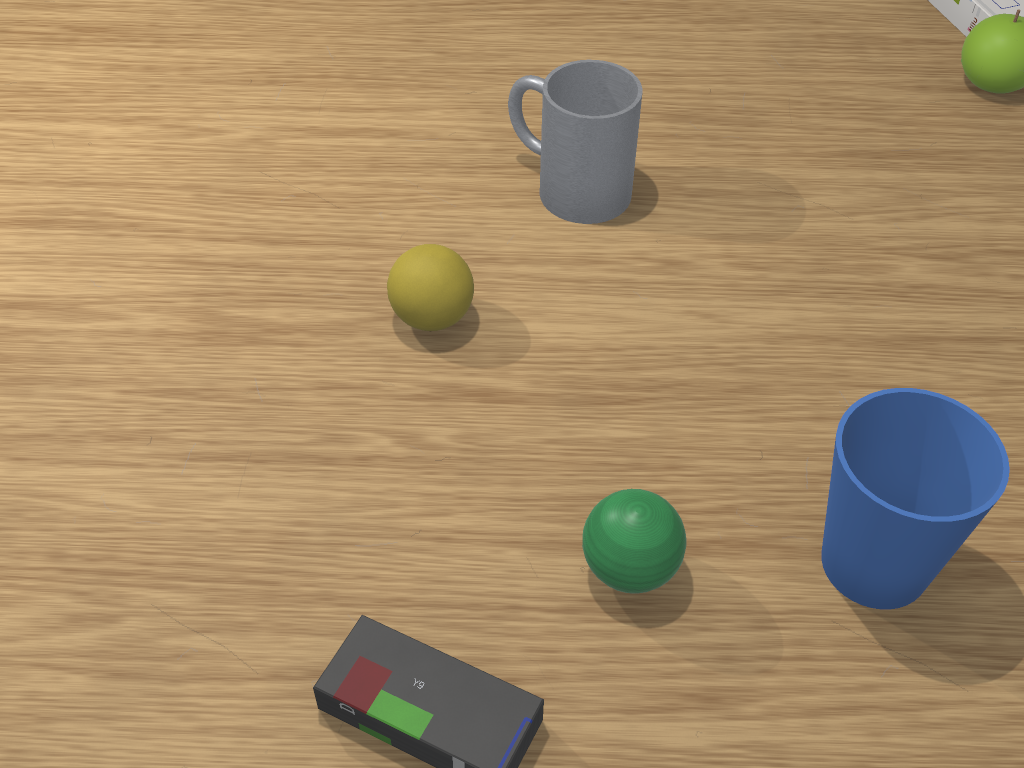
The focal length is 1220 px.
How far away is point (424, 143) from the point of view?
3.088ft

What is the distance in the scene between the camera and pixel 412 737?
1.956 ft

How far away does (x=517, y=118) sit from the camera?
894 millimetres

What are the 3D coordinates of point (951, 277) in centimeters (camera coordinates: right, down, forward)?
(30.6, -7.4, 84.7)

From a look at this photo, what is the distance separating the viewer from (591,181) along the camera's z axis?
85.2 cm

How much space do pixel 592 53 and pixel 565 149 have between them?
221 millimetres

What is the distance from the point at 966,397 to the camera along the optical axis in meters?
0.775

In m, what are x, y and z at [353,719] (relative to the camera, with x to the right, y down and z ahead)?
(-0.080, 0.170, 0.617)

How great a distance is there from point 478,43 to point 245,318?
0.359 m

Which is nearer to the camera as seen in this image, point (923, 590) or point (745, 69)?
point (923, 590)

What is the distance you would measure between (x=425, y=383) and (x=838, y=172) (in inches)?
14.59

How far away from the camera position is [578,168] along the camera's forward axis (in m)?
0.845

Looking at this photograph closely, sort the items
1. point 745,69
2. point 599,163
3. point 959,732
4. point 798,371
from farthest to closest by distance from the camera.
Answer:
point 745,69
point 599,163
point 798,371
point 959,732

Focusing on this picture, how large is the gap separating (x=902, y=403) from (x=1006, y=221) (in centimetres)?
31.2

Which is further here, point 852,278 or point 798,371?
point 852,278

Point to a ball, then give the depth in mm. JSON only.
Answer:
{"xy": [634, 541], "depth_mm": 639}

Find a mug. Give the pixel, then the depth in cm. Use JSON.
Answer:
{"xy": [583, 144], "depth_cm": 82.8}

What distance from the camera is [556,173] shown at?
858 mm

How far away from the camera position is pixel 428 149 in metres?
0.936
